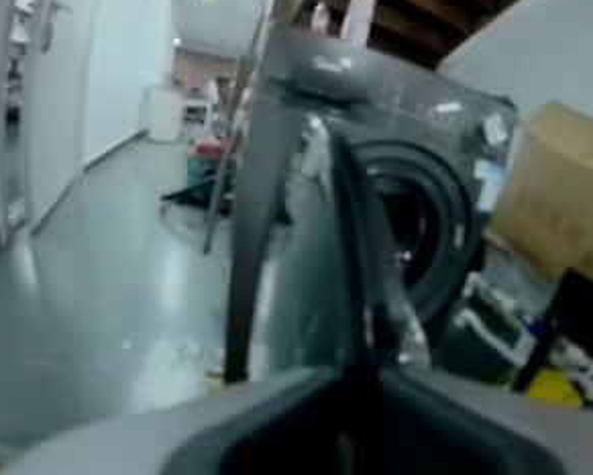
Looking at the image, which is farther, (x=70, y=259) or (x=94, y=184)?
(x=94, y=184)

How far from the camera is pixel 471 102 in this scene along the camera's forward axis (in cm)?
51.9

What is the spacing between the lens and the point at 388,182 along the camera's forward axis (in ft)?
1.875

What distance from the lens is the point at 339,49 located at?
45.2cm

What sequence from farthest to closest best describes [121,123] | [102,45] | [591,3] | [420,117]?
[121,123]
[102,45]
[591,3]
[420,117]

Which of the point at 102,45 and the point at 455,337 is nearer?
the point at 455,337

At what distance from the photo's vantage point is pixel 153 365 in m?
0.883

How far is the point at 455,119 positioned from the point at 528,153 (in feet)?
2.289

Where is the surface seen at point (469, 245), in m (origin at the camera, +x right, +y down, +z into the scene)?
(0.421, 0.024, 0.673)

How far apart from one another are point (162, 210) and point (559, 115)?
2.149 m

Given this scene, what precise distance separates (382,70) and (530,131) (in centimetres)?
85.6

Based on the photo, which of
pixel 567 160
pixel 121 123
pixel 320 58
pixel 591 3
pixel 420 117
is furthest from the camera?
pixel 121 123

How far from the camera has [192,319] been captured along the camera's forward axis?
1111 millimetres

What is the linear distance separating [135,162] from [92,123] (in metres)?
0.665

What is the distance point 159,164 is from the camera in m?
2.882

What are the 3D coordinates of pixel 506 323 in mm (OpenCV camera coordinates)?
(931, 406, 1162)

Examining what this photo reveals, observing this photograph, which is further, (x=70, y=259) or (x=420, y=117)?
(x=70, y=259)

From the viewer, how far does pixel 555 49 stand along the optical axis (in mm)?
1236

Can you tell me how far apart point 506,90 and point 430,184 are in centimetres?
174.6

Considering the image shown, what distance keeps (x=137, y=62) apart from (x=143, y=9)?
1.827ft

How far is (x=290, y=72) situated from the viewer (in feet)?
1.507

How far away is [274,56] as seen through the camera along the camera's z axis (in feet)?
1.470

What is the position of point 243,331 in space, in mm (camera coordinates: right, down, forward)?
(-112, 194, 632)
